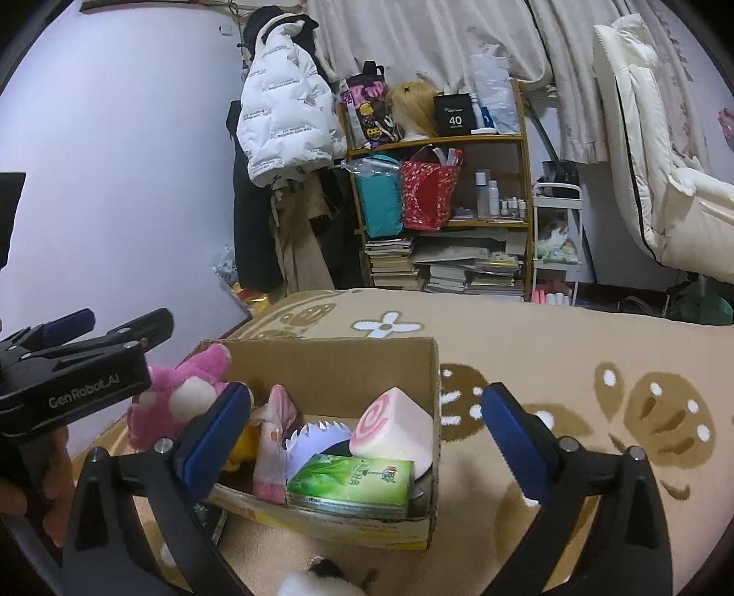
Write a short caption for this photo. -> Robot grippers near a box of soft toys
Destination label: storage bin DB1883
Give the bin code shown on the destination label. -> The bin code on the destination label is DB1883.
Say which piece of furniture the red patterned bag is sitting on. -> The wooden shelf unit
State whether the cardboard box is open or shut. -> Open
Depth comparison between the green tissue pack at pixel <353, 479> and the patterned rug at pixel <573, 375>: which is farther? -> the patterned rug
